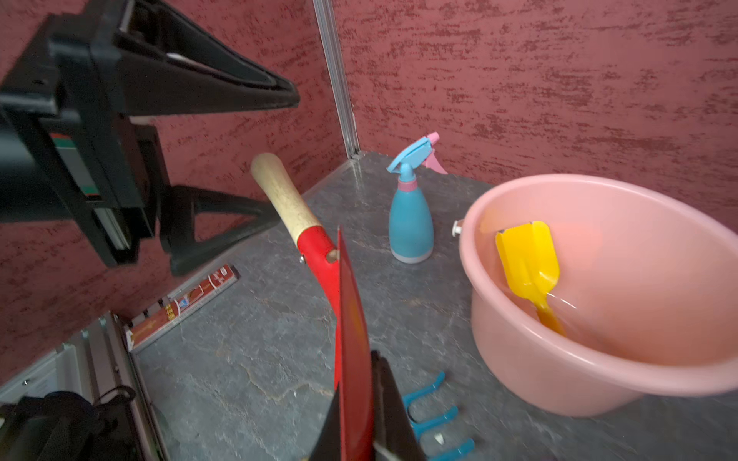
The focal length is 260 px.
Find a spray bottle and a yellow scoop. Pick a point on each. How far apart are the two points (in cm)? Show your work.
Spray bottle: pixel (411, 221), depth ≈ 42.8 cm
Yellow scoop: pixel (524, 242), depth ≈ 33.3 cm
Gap in the image plane ≈ 13.0 cm
Depth gap = 42.8 − 33.3 = 9.5 cm
Distance = √(gap in the image plane² + depth gap²) = √(13.0² + 9.5²) = 16.1 cm
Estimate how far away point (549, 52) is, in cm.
42.6
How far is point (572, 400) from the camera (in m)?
0.247
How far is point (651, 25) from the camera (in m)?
0.343
